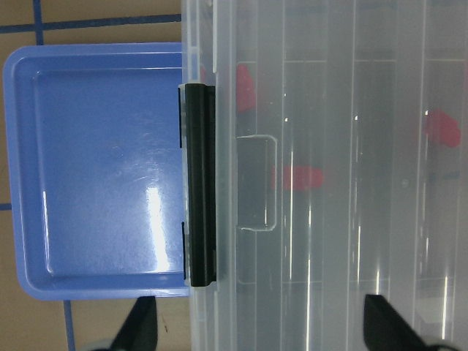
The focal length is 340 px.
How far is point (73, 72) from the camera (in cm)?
45.6
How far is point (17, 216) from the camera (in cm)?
44.4
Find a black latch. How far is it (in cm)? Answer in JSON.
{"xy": [198, 182], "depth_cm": 29.7}
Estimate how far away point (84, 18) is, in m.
0.46
